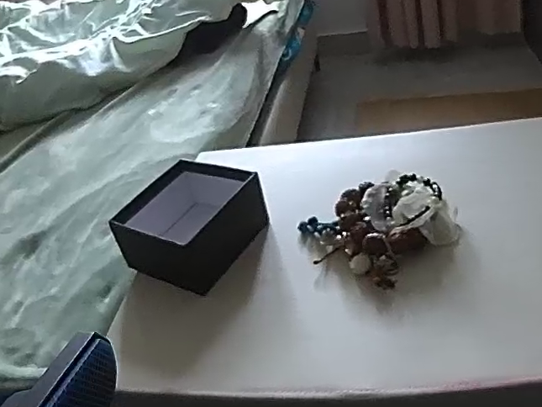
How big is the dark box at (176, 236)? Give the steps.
Physical size ≈ 13.6 cm
Endpoints: (144, 273), (237, 169)
Size in the image = √((237 - 144)² + (273 - 169)²) = 140 px
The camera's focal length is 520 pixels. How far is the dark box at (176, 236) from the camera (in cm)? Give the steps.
Distance = focal length · physical size / size in the image = 520 · 13.6 / 140 = 50.5 cm
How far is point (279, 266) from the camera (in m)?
0.46
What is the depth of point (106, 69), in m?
0.90
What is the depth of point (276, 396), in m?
0.34
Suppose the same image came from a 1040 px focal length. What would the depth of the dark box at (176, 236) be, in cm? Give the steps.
Distance = focal length · physical size / size in the image = 1040 · 13.6 / 140 = 101.0 cm
